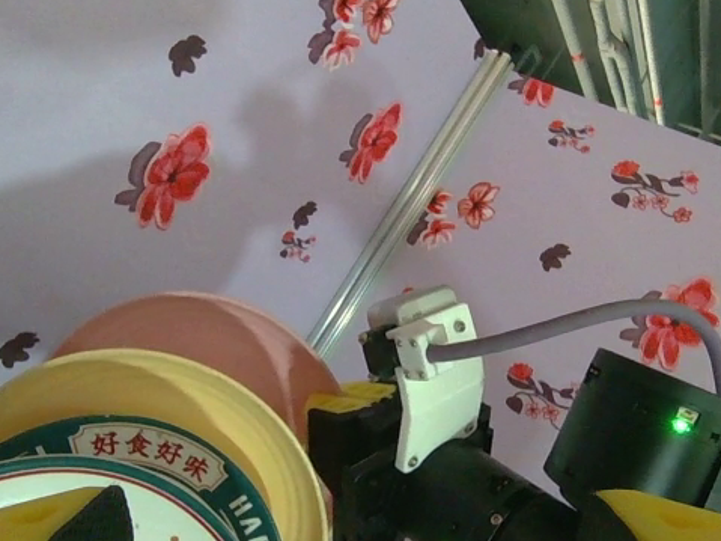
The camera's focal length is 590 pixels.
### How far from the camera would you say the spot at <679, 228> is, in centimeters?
73.2 cm.

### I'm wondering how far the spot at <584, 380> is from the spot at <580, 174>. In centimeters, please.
62.3 cm.

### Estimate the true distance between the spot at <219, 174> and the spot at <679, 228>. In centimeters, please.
55.5 cm.

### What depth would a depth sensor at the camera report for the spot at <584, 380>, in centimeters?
24.5 cm.

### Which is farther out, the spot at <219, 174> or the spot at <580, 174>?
The spot at <580, 174>.

